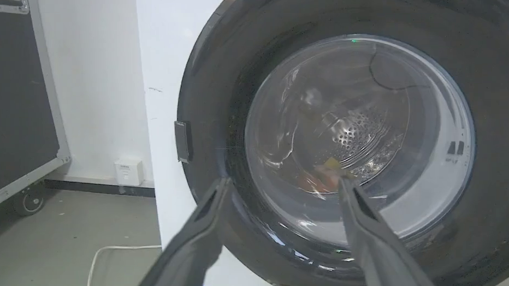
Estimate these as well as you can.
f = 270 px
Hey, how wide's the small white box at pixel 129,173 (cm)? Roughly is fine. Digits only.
11
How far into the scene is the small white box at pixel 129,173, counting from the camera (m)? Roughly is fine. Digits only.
1.06
